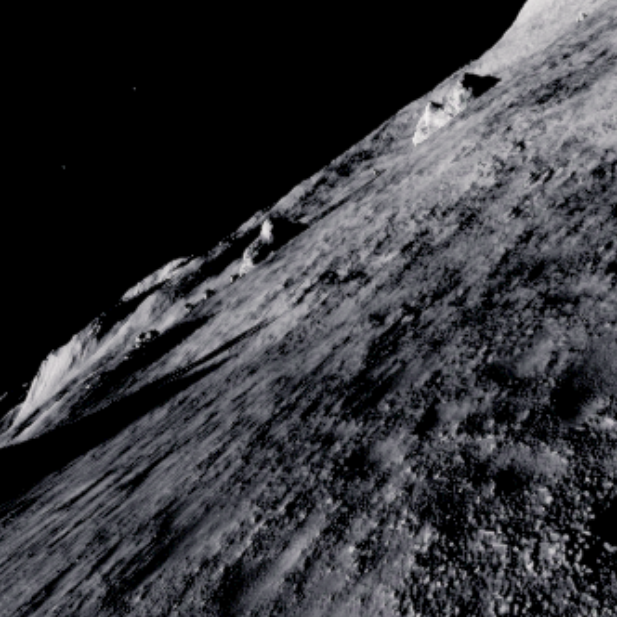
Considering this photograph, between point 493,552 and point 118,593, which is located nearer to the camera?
point 493,552

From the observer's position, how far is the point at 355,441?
26.7 feet

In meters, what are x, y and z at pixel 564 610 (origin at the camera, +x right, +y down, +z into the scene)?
(1.54, 1.83, 3.35)

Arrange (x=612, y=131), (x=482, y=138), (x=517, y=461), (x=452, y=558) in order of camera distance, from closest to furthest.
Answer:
1. (x=452, y=558)
2. (x=517, y=461)
3. (x=612, y=131)
4. (x=482, y=138)

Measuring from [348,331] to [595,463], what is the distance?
12.5m

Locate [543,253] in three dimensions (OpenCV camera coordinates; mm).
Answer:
(4932, -1104, 12107)

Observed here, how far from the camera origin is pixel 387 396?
30.3 feet

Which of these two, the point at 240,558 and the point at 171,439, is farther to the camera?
the point at 171,439

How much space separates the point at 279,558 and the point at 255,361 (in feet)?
52.9

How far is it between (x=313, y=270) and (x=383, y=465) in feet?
116

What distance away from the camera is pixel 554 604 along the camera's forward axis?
11.2ft

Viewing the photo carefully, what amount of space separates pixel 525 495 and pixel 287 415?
7.43 m

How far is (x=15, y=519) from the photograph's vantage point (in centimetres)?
1829

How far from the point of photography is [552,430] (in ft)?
17.7

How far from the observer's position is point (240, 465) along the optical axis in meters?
10.2

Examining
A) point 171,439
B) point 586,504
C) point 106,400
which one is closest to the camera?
point 586,504

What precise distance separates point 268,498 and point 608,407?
4.61 m

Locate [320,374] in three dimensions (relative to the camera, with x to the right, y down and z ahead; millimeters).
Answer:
(324, 1570, 13623)

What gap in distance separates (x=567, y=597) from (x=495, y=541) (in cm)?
93

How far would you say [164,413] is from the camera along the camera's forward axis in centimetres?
2269

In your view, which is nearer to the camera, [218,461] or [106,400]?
[218,461]

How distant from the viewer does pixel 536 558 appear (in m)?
3.90

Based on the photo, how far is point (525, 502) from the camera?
4.58 m
